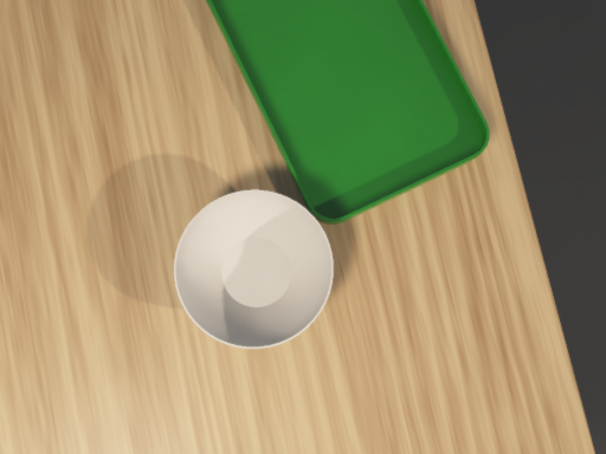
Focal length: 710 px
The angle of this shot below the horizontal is 82 degrees.
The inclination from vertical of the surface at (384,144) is 90 degrees.
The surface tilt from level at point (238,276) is 0 degrees.
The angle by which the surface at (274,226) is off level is 50 degrees.
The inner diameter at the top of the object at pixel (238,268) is 112 mm.
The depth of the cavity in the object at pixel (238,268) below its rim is 43 mm.
